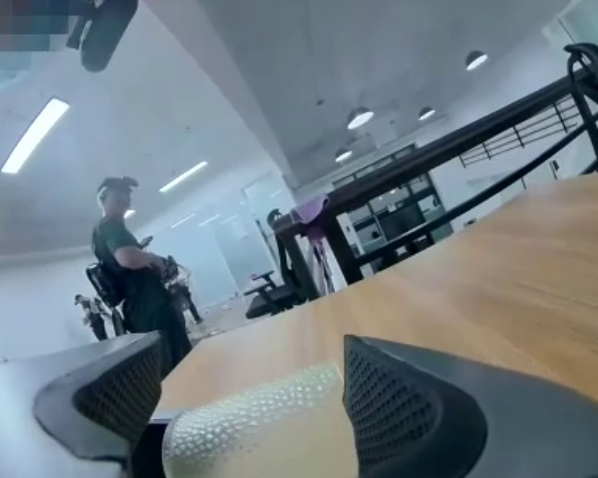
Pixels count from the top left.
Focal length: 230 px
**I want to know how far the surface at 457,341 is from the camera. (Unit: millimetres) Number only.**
265

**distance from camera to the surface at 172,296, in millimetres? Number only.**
1095

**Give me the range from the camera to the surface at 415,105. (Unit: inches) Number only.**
214.9

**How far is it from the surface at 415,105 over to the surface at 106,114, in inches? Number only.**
267.5

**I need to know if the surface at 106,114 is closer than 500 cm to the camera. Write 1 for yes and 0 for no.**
1

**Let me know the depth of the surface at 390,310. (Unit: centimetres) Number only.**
42.7

